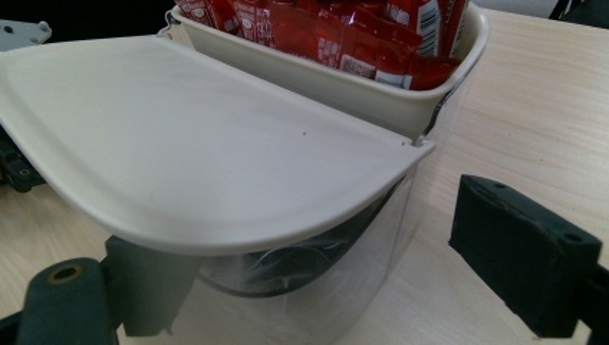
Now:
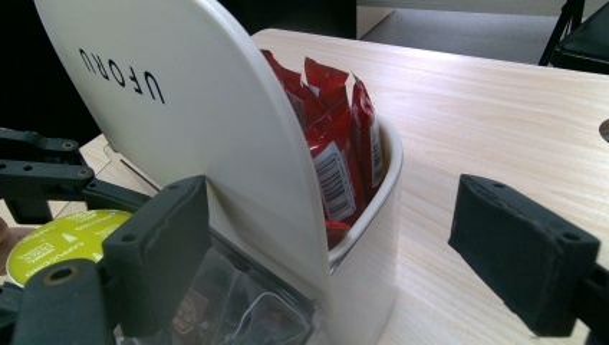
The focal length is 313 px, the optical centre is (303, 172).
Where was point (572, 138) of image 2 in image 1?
[586, 84]
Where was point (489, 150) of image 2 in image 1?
[508, 91]
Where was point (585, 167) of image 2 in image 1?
[597, 108]
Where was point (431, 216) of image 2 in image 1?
[455, 144]
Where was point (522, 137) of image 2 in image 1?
[539, 81]
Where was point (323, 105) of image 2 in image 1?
out of view
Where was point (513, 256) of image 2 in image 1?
on the gripper
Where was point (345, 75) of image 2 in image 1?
out of view
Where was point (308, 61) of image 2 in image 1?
out of view
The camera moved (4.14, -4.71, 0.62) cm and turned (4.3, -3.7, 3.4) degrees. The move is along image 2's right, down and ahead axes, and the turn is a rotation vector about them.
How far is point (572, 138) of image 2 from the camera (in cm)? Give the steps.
Same point in image 1: (586, 84)
Lens distortion: small
With the camera's turn undone = (586, 84) rotated by (-4.3, 3.7, -3.4) degrees = (613, 86)
Parallax in y = 86 - 138 = -52 px
Pixels from centre = 86 - 172 = -86 px
Depth = (focal length * move down - pixels from centre * move ahead) / parallax = (313 * (-4.71) - (-86) * 0.62) / (-52) = (-1474.23 - (-53.32)) / (-52) = -1420.91 / (-52) = 27.3 cm
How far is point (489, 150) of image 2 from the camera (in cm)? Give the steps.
Same point in image 1: (508, 91)
Lens distortion: small
With the camera's turn undone = (508, 91) rotated by (-4.3, 3.7, -3.4) degrees = (529, 100)
Parallax in y = 100 - 150 = -50 px
Pixels from centre = 100 - 172 = -72 px
Depth = (focal length * move down - pixels from centre * move ahead) / parallax = (313 * (-4.71) - (-72) * 0.62) / (-50) = (-1474.23 - (-44.64)) / (-50) = -1429.59 / (-50) = 28.6 cm
